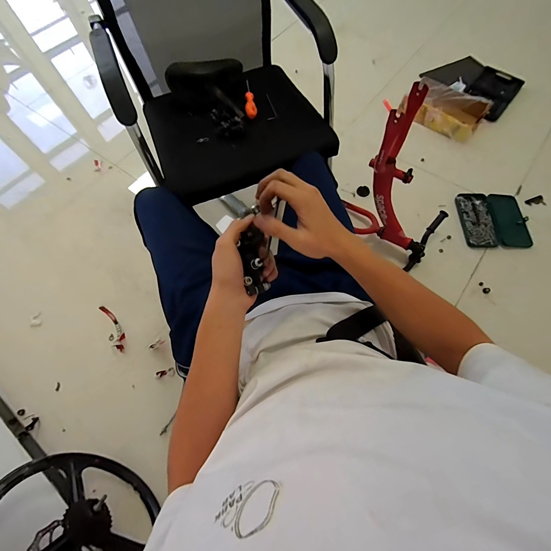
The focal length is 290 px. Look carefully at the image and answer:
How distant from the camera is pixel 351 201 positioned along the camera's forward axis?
1238 mm

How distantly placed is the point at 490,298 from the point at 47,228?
1774 millimetres

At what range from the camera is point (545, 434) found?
210mm

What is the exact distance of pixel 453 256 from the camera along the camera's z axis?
1.099 m

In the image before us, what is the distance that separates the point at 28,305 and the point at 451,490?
1.389 meters

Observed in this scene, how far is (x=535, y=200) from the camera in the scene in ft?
3.876

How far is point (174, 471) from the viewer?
317mm

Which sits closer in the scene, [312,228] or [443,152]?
[312,228]

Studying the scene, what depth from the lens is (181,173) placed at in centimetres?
76.5

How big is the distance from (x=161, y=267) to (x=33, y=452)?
808 millimetres

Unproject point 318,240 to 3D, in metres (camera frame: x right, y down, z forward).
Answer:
(0.052, -0.043, 0.353)

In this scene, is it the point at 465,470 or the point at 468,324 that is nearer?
the point at 465,470

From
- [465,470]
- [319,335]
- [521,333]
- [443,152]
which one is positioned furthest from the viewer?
[443,152]

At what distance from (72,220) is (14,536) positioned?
1.038 m

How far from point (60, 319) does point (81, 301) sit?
0.097 m

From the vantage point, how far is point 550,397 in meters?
0.240

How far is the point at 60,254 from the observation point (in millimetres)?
1154

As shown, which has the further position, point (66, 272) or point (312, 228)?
point (66, 272)

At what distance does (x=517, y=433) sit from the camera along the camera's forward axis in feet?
0.712

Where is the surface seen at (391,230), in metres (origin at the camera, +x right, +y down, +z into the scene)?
(0.428, -0.167, 1.073)

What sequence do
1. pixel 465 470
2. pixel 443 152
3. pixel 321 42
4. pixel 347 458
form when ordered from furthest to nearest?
pixel 443 152 > pixel 321 42 > pixel 347 458 > pixel 465 470

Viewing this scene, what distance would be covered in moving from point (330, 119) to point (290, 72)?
1.195m

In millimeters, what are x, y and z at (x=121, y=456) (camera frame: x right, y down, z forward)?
(-469, 553, 883)
